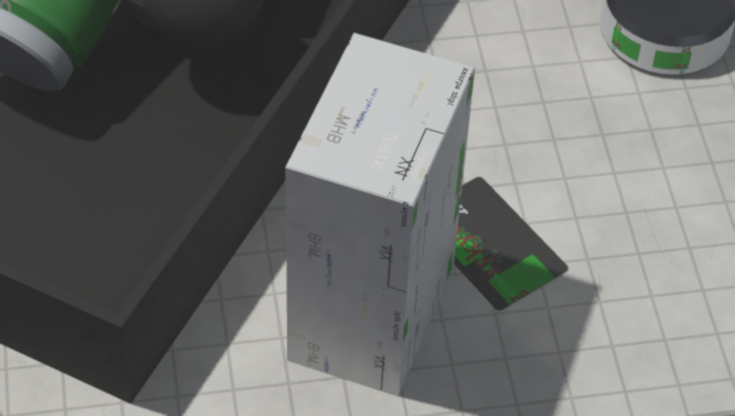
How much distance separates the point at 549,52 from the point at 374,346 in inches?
11.21

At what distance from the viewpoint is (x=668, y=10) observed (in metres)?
1.187

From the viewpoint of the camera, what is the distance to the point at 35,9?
1.087 m

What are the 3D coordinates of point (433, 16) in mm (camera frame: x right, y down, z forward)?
(43, -125, 1226)

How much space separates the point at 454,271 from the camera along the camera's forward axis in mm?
1099

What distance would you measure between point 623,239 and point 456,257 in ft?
0.333

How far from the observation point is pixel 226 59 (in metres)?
1.193

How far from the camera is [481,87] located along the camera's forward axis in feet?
3.901

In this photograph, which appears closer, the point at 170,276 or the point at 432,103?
the point at 432,103

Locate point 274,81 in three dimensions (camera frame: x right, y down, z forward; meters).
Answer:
(-0.059, -0.079, 1.183)

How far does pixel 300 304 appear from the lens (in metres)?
1.010

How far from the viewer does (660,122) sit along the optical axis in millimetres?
1175

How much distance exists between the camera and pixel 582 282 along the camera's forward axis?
109.7cm

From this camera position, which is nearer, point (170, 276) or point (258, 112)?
point (170, 276)

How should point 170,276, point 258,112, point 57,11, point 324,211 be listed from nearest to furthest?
point 324,211
point 170,276
point 57,11
point 258,112

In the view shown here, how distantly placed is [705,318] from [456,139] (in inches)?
8.24

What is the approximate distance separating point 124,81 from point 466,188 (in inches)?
8.95

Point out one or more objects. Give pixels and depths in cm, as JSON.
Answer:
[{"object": "card", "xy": [500, 248], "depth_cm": 111.0}]
